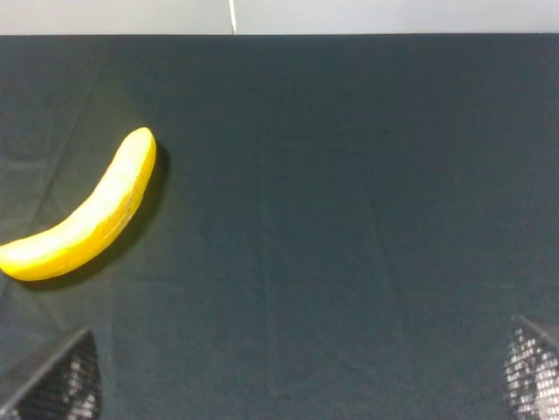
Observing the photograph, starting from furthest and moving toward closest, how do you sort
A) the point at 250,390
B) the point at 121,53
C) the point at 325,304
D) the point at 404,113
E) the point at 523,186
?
the point at 121,53 > the point at 404,113 > the point at 523,186 > the point at 325,304 > the point at 250,390

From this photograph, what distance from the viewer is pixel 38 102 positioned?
591mm

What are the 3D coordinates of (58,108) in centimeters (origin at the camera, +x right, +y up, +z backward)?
(-24.2, 11.1, -58.4)

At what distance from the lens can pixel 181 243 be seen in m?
0.462

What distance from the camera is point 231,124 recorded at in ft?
1.855

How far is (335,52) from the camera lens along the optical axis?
2.153 feet

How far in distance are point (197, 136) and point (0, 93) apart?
23.9 centimetres

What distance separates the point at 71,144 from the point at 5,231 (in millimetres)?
117

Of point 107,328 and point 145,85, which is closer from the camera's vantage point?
point 107,328

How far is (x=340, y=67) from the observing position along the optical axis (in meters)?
0.634

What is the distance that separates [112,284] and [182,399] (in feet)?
0.382

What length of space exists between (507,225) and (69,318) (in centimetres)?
37.5

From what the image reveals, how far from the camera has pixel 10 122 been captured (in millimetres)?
569

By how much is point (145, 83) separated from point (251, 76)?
122 millimetres

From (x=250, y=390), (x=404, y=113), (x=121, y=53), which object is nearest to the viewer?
(x=250, y=390)

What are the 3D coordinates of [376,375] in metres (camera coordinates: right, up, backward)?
(0.068, -0.118, -0.385)

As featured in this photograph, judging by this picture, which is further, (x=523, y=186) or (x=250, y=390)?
(x=523, y=186)

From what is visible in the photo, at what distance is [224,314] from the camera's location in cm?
41.7

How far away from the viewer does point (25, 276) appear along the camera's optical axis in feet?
1.383

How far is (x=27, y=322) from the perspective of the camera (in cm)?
41.4

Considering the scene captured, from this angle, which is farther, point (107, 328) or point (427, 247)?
point (427, 247)

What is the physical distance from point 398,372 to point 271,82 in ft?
1.188

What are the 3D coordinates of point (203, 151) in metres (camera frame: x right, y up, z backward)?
(-0.078, 0.060, -0.538)
